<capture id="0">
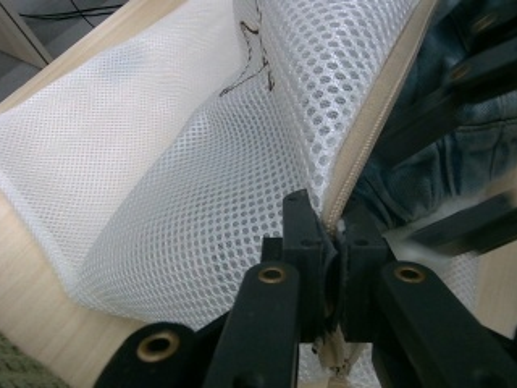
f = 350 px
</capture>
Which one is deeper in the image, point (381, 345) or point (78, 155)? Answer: Looks like point (78, 155).
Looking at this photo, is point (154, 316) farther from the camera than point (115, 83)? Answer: no
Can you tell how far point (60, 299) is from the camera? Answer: I'd estimate 255 millimeters.
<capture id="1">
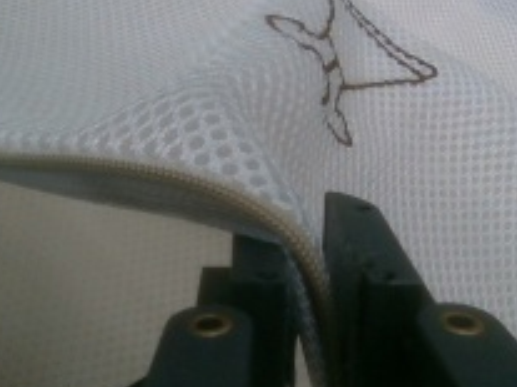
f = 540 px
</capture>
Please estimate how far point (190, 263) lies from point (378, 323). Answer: They're about 113 millimeters apart.
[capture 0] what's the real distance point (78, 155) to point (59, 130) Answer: ~42 millimeters
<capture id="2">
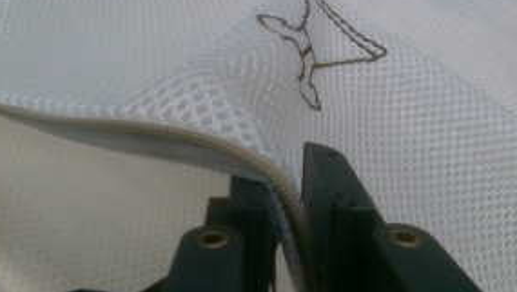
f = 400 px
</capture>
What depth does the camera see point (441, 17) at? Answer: 314 millimeters from the camera.
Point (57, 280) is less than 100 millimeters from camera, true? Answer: no
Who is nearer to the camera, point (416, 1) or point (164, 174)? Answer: Point (164, 174), by the look of it.
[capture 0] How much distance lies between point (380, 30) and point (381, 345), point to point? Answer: That's roughly 98 millimeters.
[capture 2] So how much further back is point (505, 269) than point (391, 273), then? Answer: by 108 millimeters
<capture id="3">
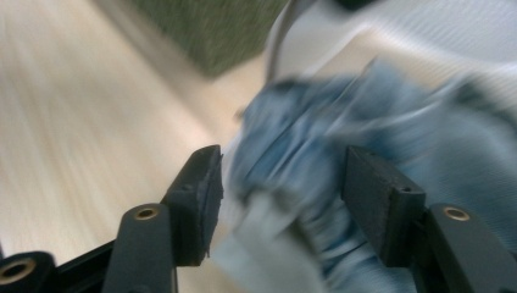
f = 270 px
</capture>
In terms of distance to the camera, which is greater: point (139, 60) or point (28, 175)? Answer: point (139, 60)
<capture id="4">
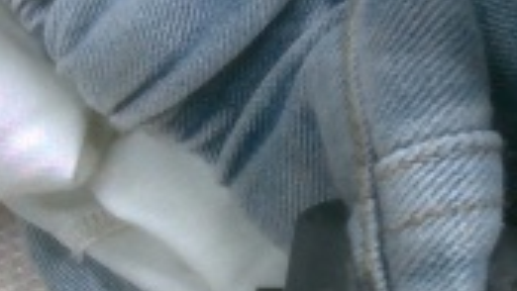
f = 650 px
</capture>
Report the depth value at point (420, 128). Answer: Depth: 82 millimeters.
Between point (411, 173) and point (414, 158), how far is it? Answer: Roughly 2 millimeters in a straight line.
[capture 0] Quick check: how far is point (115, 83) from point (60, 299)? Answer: roughly 215 millimeters
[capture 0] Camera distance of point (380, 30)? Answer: 113 millimeters or so.
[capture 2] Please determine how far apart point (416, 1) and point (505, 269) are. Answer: I get 228 millimeters.
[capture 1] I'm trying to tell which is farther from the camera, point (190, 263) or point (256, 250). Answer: Point (190, 263), by depth.
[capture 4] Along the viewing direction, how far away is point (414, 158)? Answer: 82 millimeters or so.
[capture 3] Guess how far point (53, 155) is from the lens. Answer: About 214 millimeters from the camera.
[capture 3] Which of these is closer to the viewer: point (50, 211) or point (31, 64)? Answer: Point (50, 211) sits closer.
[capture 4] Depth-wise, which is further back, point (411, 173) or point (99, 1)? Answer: Probably point (99, 1).
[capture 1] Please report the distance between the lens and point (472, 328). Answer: Close to 69 millimeters.
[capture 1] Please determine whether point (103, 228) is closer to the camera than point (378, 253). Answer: no
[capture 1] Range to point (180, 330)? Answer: Estimated at 68 millimeters.
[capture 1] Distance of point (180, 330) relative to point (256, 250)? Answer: roughly 23 millimeters
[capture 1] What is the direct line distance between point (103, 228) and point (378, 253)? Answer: The distance is about 125 millimeters.
